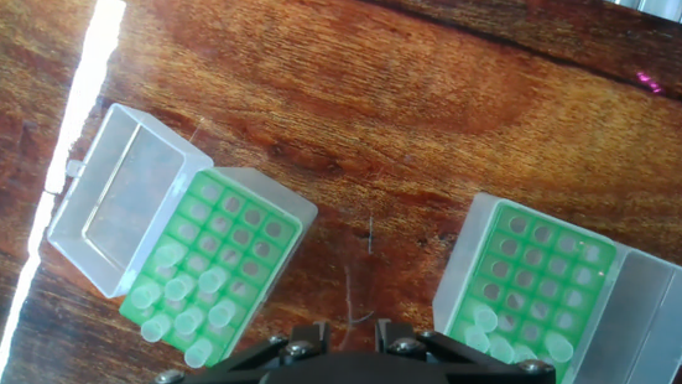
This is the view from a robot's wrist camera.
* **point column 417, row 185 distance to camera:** 52.2cm.
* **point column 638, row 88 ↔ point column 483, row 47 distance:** 14.4cm.
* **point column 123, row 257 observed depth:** 49.5cm.
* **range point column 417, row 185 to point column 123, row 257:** 26.9cm.
